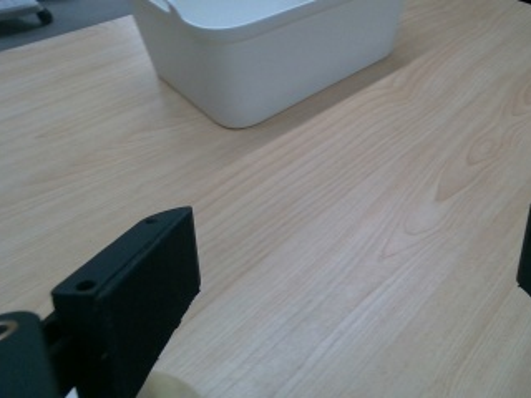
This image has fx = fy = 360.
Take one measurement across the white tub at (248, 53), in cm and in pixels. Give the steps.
Real span: about 22.6 cm
Edge pixels: (153, 63), (370, 63)
Span in pixels = 370 - 153 = 217 px
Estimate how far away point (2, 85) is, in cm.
36.3
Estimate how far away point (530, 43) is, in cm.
46.2
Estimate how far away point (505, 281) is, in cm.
23.7
